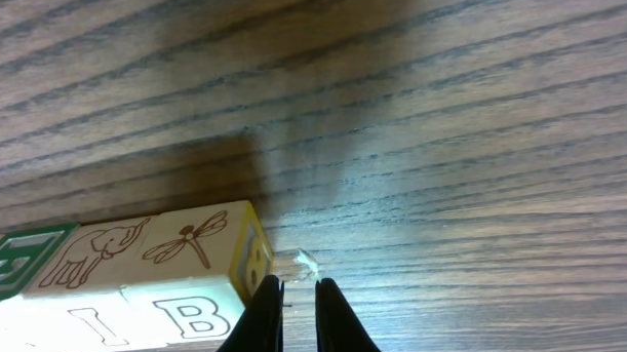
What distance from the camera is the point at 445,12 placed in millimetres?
73

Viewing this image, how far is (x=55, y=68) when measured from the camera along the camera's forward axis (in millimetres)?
81

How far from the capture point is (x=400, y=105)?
0.09m

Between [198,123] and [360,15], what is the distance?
0.163 feet

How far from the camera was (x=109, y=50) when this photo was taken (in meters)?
0.08

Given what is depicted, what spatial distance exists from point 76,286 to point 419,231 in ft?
0.33

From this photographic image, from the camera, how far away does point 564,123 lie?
0.09 meters

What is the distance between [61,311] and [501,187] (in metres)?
0.13

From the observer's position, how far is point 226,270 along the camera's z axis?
3.23 inches

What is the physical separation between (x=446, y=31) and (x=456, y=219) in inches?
2.34

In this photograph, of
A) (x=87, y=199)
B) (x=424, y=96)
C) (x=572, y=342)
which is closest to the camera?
(x=424, y=96)

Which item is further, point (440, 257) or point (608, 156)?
point (440, 257)

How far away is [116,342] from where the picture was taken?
96mm

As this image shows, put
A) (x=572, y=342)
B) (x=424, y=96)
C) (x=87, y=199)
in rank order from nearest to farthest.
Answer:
1. (x=424, y=96)
2. (x=87, y=199)
3. (x=572, y=342)

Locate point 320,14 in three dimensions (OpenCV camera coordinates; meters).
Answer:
(0.002, -0.036, 0.073)

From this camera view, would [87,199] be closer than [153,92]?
No

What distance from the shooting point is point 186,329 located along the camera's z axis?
0.09m

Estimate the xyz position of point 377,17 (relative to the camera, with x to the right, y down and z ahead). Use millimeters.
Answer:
(14, -35, 74)

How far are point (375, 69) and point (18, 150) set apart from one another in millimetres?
105

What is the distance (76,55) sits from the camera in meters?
0.08

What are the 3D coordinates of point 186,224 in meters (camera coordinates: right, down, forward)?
(-0.038, 0.015, 0.100)

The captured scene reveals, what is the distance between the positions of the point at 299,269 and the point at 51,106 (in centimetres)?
9.2

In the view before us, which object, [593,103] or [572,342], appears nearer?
[593,103]
